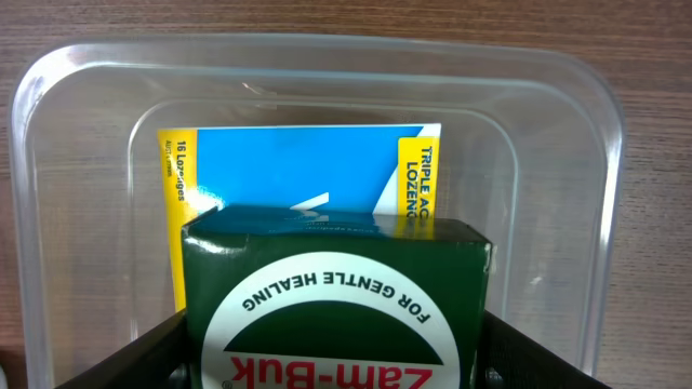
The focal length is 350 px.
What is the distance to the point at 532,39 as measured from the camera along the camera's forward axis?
168 mm

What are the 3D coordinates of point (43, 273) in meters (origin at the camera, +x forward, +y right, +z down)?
(0.184, -0.159, 0.043)

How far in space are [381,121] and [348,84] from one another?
0.94 inches

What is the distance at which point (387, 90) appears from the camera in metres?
0.17

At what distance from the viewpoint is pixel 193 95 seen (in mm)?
172

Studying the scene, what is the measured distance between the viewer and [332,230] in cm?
7.8

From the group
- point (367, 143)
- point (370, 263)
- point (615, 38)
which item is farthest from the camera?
point (615, 38)

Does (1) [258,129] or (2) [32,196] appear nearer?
(1) [258,129]

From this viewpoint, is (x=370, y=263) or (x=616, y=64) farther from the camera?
(x=616, y=64)

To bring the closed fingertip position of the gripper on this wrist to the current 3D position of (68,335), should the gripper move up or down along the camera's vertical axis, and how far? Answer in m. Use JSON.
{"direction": "down", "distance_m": 0.042}

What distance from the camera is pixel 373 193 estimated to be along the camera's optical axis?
0.10 meters

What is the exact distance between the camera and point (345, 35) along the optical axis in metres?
0.17

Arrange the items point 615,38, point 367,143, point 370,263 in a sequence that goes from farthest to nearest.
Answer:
point 615,38
point 367,143
point 370,263

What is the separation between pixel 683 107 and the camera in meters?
0.17

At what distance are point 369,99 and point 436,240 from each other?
0.11 meters

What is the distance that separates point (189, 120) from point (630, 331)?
0.837 ft

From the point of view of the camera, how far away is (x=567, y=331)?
7.31 inches

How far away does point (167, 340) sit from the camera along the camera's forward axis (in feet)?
0.23

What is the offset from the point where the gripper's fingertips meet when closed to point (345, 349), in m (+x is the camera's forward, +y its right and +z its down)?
(-0.018, 0.001, 0.000)

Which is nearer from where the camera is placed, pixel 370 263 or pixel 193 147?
pixel 370 263

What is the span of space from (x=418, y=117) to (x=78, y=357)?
222mm

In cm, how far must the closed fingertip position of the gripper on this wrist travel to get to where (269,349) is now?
2.3

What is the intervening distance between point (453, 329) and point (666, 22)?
19.4 centimetres

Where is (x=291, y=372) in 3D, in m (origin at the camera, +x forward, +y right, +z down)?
(0.079, -0.012, 0.040)

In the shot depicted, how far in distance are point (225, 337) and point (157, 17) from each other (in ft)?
0.53

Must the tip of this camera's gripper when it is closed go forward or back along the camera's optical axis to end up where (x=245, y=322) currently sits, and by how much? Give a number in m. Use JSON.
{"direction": "back", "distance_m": 0.018}

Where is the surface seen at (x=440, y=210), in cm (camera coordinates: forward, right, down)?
(17.8, 5.0, 0.9)
